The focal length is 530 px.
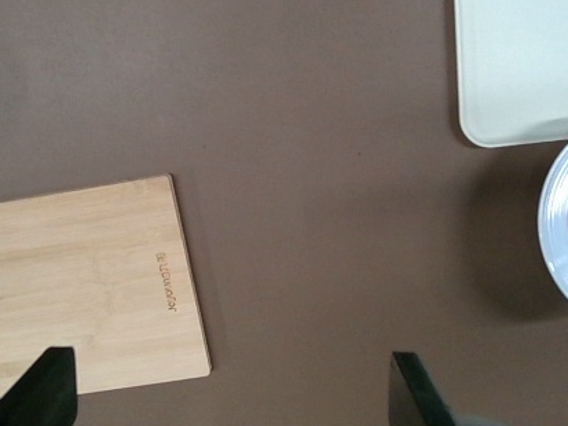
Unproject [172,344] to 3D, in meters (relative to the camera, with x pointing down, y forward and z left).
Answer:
(0.149, 0.612, 0.127)

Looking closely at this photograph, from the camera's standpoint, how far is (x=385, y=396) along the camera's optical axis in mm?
649

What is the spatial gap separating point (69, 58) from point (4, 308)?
29.0cm

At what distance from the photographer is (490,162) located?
582 millimetres

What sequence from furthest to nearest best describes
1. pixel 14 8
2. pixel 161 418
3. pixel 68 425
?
pixel 161 418
pixel 14 8
pixel 68 425

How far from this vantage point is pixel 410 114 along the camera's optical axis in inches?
22.34

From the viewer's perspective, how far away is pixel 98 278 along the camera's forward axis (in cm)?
59.0

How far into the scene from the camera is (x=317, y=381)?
64.3 cm

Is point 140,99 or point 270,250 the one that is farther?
point 270,250

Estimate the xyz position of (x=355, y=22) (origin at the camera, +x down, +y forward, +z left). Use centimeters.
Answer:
(-19.7, 54.2, -7.4)

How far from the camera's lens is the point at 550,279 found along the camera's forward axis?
0.618m

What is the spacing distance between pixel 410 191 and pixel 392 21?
0.182m

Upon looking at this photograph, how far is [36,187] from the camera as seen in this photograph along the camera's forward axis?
57.6 cm

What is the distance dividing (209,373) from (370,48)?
410 millimetres

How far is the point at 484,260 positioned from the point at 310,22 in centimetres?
32.7

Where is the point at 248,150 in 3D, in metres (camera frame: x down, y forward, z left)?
(-0.068, 0.573, 0.039)

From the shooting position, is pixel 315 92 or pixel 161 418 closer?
pixel 315 92

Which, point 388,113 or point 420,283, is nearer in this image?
point 388,113

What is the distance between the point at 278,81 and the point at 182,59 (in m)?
0.103

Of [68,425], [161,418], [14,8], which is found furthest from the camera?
[161,418]

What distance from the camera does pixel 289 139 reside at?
22.47 inches

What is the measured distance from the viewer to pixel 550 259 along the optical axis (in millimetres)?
564

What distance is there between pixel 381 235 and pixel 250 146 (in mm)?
176
